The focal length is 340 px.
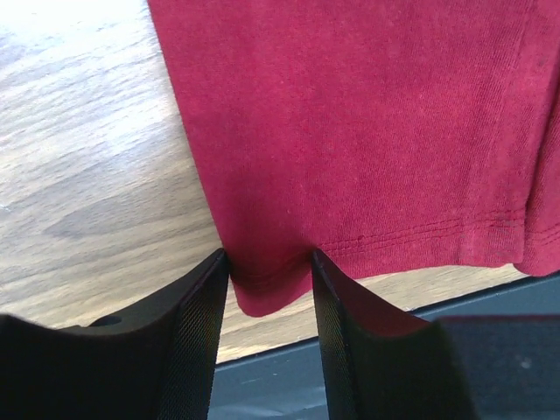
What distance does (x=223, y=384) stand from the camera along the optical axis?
0.211 meters

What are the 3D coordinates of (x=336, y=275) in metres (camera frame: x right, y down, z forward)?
(0.018, 0.020, 0.111)

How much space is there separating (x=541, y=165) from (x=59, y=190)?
189 mm

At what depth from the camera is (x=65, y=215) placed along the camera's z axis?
0.132 m

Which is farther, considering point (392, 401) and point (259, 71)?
point (259, 71)

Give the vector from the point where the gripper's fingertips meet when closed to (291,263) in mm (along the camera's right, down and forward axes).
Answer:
(11, 3, 3)

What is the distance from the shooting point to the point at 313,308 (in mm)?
179

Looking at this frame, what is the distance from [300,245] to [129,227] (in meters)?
0.071

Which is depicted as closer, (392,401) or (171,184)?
(392,401)

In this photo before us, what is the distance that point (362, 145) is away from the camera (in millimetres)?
128

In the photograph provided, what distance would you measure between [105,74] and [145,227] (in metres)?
0.059

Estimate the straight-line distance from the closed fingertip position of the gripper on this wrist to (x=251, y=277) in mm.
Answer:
12

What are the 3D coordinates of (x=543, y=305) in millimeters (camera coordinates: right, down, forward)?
(153, 54, 198)

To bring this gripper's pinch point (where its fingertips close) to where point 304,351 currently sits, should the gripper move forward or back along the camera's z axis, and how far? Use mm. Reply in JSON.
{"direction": "forward", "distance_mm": 52}

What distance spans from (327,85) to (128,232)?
97 millimetres

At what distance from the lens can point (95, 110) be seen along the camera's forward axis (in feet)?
0.367

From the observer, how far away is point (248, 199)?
0.133m

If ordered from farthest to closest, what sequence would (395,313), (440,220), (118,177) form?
(440,220)
(118,177)
(395,313)

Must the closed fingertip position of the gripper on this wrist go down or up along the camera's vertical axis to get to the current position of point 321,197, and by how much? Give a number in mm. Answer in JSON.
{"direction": "up", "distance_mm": 26}

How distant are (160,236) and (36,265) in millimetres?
55

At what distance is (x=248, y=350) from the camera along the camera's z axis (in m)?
0.194

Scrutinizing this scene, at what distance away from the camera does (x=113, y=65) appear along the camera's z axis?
10.5 cm

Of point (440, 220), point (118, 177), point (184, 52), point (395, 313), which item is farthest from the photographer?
point (440, 220)

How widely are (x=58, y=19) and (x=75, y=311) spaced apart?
0.126 m

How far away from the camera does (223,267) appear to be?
0.421 feet

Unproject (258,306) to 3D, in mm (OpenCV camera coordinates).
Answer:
(-11, 43, 160)

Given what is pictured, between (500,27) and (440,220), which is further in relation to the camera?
(440,220)
